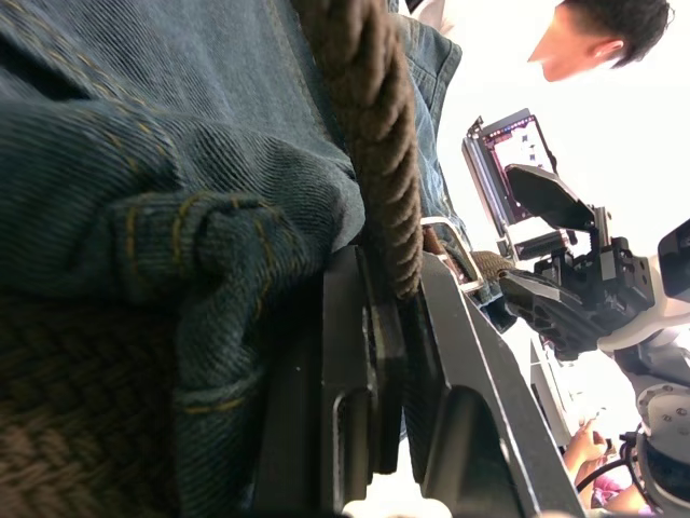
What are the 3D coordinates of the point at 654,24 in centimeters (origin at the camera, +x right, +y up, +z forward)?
(63.7, 47.8, 85.0)

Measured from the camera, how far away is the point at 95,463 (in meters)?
0.062

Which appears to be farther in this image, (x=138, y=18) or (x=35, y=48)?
(x=138, y=18)

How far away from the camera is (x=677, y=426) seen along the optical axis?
0.887 ft

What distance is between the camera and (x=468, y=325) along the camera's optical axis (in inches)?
2.59

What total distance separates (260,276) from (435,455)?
3.7 cm

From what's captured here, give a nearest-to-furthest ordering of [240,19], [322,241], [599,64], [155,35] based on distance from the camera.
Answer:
[322,241] → [155,35] → [240,19] → [599,64]

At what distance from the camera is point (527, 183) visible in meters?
0.251

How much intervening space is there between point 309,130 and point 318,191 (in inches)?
3.37

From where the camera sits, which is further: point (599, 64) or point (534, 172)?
point (599, 64)

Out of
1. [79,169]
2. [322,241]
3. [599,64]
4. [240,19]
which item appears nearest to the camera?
[79,169]

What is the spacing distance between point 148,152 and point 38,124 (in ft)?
0.046

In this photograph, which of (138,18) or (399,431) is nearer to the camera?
(399,431)

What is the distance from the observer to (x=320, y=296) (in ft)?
0.235

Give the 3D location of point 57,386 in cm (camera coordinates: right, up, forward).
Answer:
(-4.2, -1.9, 6.2)

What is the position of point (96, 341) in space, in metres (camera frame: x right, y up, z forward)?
(-0.039, -0.013, 0.066)

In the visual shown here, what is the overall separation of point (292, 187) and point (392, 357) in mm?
45

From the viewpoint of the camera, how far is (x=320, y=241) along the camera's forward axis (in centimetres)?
8.3

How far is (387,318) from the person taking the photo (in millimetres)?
66

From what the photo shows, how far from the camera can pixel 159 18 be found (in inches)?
4.32

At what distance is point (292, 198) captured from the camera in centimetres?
8.8

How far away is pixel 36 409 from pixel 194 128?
0.050 meters
